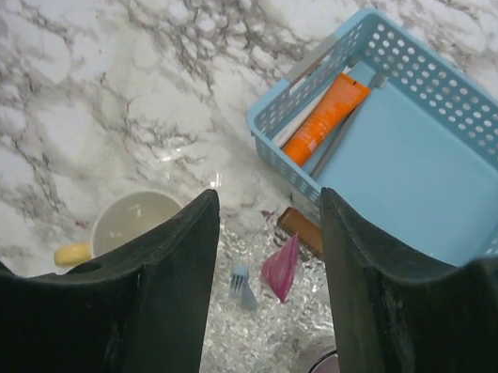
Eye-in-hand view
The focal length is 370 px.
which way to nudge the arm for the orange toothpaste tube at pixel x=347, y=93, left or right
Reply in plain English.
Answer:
Right for the orange toothpaste tube.
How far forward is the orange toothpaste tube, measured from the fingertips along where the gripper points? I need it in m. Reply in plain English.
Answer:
About 0.265 m.
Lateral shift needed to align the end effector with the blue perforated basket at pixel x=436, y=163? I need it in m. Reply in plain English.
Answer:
0.194 m right, more or less.
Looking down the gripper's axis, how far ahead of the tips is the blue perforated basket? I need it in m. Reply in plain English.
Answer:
About 0.195 m along the axis.
